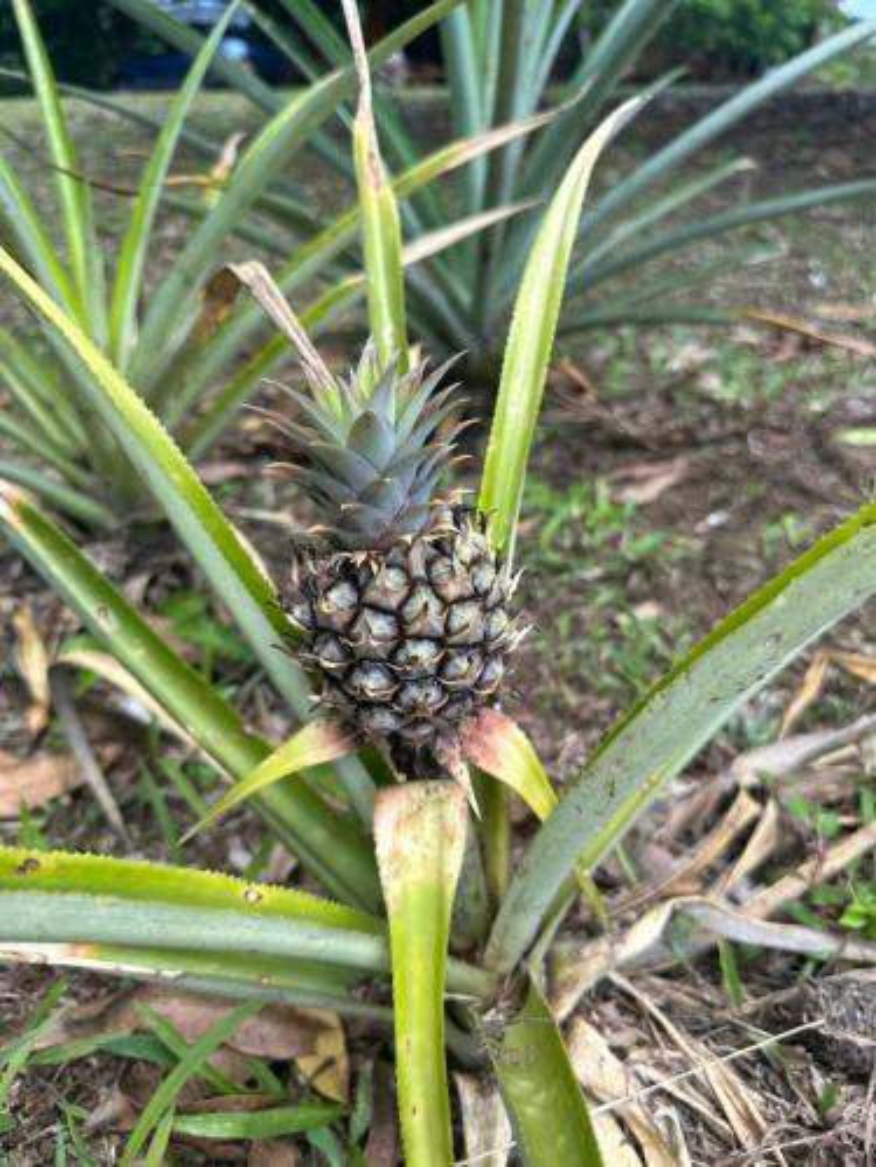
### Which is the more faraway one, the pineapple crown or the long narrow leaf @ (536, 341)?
The long narrow leaf.

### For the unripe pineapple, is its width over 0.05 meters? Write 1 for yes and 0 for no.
1

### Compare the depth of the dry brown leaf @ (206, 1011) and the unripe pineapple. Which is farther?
The dry brown leaf.

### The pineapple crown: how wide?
0.080 meters.

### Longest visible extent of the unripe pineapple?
0.181 meters.

